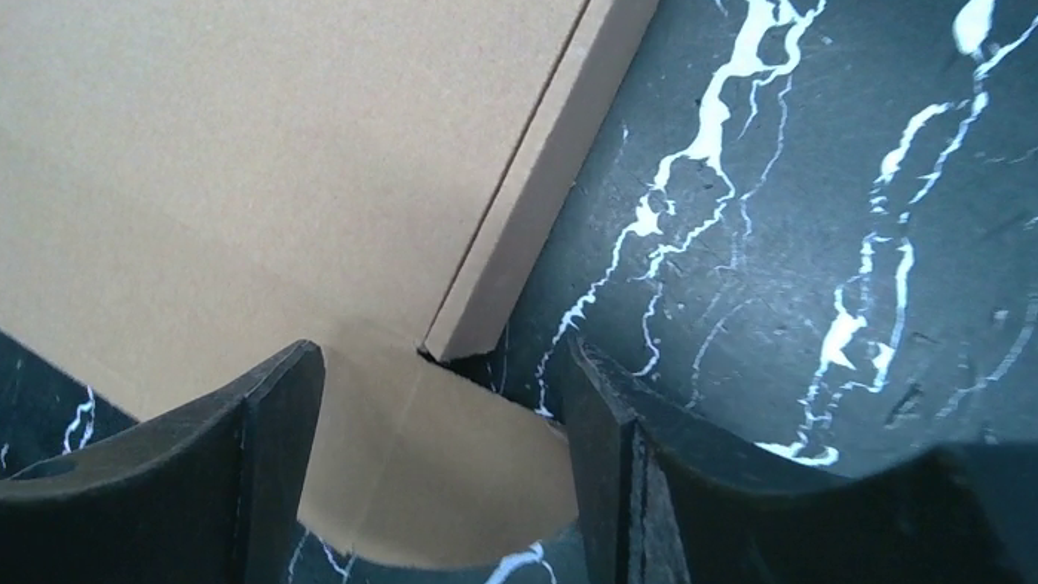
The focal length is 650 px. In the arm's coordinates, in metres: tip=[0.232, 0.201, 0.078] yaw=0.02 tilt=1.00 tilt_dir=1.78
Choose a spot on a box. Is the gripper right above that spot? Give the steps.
Box: pixel (219, 131)
Spot straight below the gripper: (444, 354)
Gap right in the image ≈ -0.061 m
Gap up in the image ≈ 0.058 m
Image right, in the arm's axes = (cos(yaw), sin(yaw)) = (cos(0.02), sin(0.02)) = (1.000, 0.020)
Image up, in the arm's axes = (-sin(yaw), cos(yaw)) = (-0.020, 1.000)
Move = gap right * image right + gap up * image up = -0.061 * (1.000, 0.020) + 0.058 * (-0.020, 1.000) = (-0.062, 0.057) m
Target = tip + move = (0.232, 0.201) + (-0.062, 0.057) = (0.170, 0.258) m
Distance to move = sqrt((-0.062)^2 + 0.057^2) = 0.084 m
Lined up (within 0.02 m)? 0.084 >= 0.02, so no
